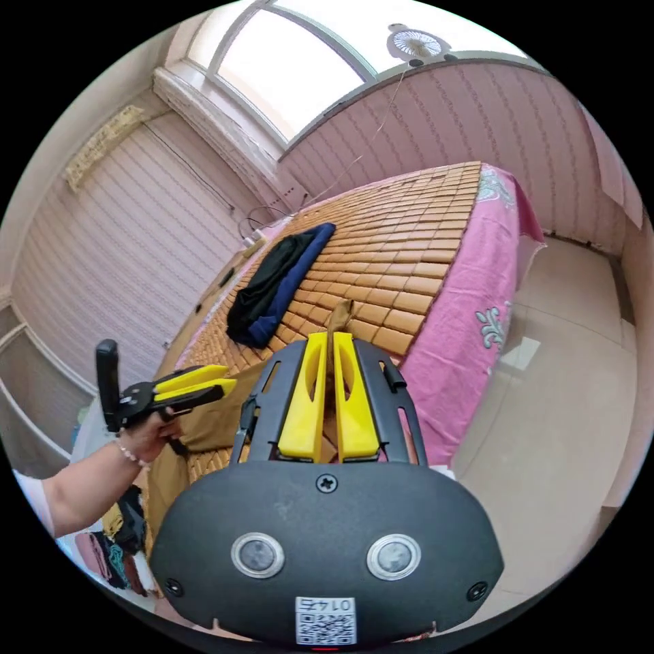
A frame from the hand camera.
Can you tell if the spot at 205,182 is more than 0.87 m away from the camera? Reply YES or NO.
YES
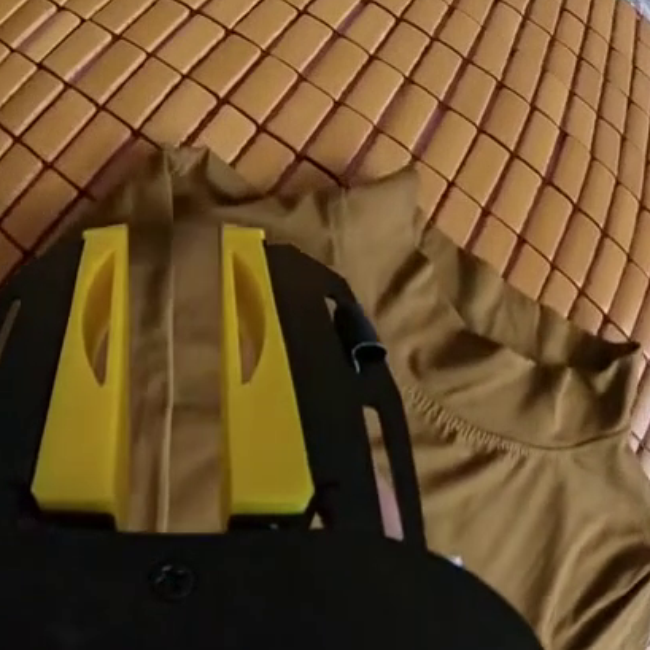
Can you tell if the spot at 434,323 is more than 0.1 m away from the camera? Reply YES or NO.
YES
